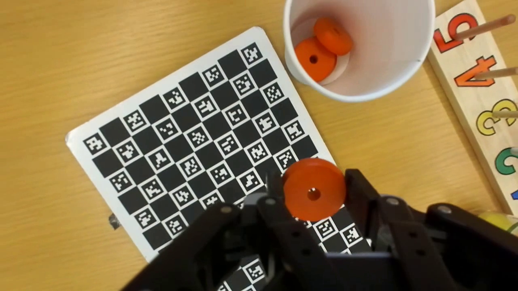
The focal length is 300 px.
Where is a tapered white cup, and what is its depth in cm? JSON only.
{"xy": [382, 50], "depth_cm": 21.2}
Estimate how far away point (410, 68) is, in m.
0.174
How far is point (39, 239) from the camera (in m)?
0.290
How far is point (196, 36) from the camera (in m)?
0.270
